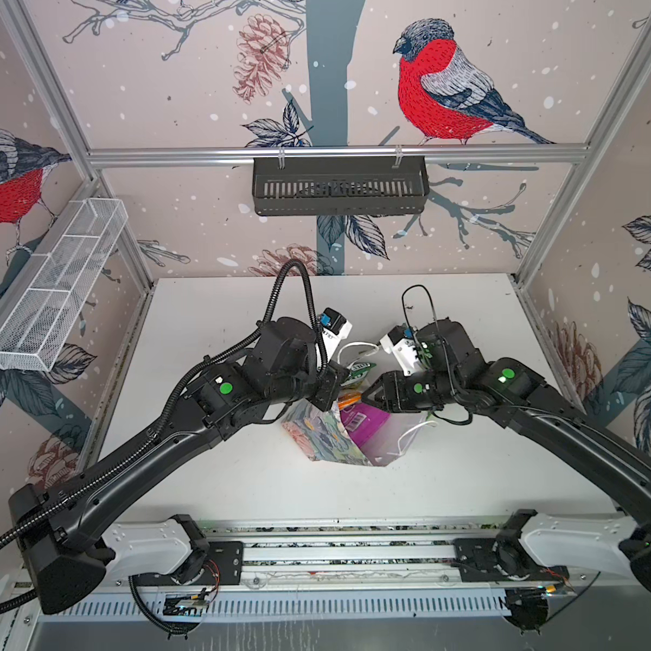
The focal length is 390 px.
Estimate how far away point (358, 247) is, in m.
1.198
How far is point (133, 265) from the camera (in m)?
1.196
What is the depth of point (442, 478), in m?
0.859
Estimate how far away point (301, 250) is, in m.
1.206
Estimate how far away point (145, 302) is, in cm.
125.9
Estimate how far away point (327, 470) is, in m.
0.870
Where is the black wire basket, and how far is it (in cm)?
(291, 189), 95.2 cm
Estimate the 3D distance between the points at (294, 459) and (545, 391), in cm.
55.6
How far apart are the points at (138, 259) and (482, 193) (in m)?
1.009
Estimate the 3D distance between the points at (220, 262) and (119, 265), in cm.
28.9
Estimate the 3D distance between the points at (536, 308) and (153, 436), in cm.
117.2
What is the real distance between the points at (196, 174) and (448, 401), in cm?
82.3
